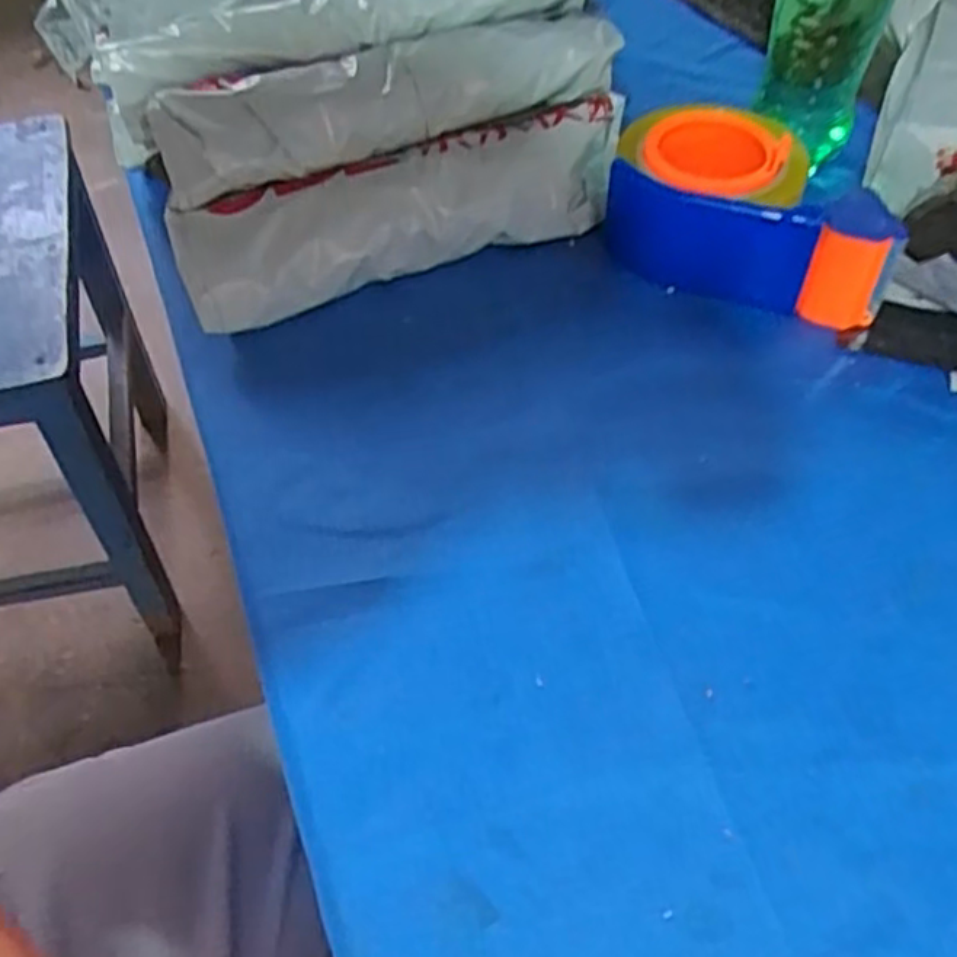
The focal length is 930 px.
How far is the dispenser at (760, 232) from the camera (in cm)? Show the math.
Edges: (610, 168), (903, 245)
Real size ~ 16.6 cm
Apparent size = sqrt((903 - 610)**2 + (245 - 168)**2) = 303 px
Distance from the camera = focal length * real size / apparent size = 930 * 16.6 / 303 = 51.0 cm
